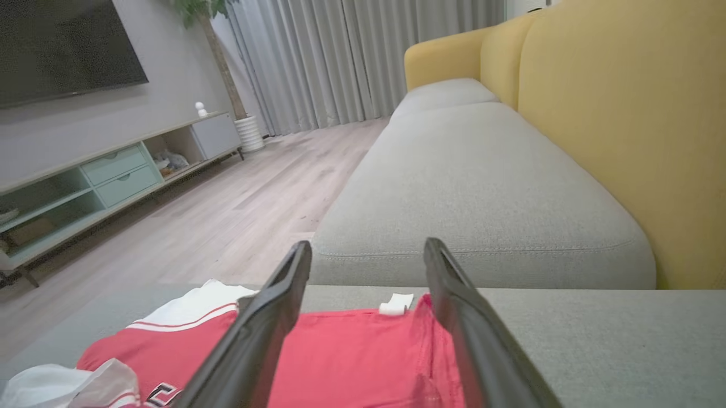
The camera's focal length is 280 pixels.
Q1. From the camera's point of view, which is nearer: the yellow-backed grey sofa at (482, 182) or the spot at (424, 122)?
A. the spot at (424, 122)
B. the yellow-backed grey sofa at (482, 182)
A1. B

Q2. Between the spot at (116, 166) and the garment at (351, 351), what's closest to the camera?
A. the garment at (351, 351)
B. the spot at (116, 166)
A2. A

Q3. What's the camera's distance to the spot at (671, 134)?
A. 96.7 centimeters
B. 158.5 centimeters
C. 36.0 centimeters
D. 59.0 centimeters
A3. C

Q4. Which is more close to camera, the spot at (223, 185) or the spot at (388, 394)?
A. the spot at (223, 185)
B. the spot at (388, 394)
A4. B

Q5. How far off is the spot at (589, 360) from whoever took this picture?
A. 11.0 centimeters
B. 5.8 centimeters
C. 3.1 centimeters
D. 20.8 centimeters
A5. D

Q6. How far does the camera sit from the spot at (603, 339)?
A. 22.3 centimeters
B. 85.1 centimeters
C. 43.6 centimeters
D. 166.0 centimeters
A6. A

